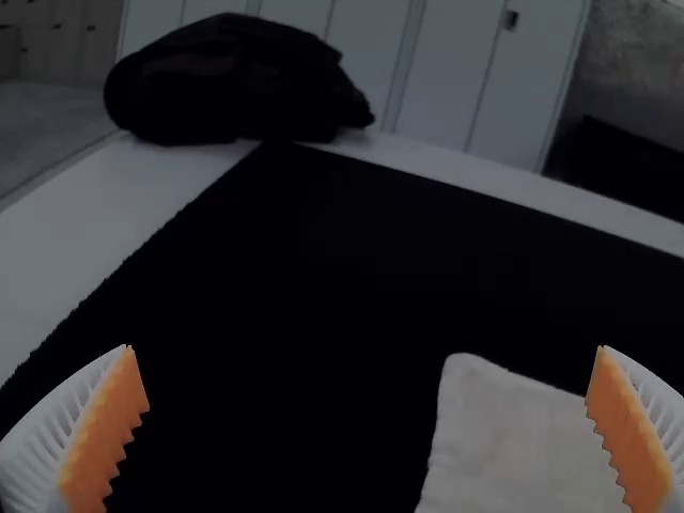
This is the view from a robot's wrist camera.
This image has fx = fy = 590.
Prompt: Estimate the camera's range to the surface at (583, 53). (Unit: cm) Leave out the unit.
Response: 356.6

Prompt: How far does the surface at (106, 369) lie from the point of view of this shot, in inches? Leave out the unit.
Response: 4.3

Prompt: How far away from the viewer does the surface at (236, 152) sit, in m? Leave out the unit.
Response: 0.849

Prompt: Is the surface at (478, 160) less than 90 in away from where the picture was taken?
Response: Yep.

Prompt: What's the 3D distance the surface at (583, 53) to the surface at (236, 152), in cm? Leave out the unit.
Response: 343.0

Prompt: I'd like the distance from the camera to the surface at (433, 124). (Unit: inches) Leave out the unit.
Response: 138.7

